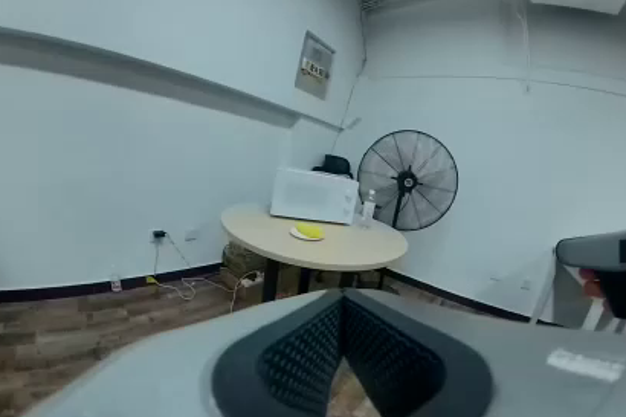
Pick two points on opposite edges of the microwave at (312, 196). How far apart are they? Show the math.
Physical size ≈ 45.8 cm
Edge pixels: (274, 191), (357, 202)
Apparent size = √((357 - 274)² + (202 - 191)²) = 84 px
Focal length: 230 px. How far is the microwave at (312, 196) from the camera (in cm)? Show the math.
Depth = focal length × physical size / apparent size = 230 × 45.8 / 84 = 125.4 cm
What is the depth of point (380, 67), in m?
2.462
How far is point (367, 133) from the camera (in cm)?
250.4
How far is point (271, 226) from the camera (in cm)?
104.0
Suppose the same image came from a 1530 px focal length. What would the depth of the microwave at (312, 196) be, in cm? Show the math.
Depth = focal length × physical size / apparent size = 1530 × 45.8 / 84 = 834.2 cm
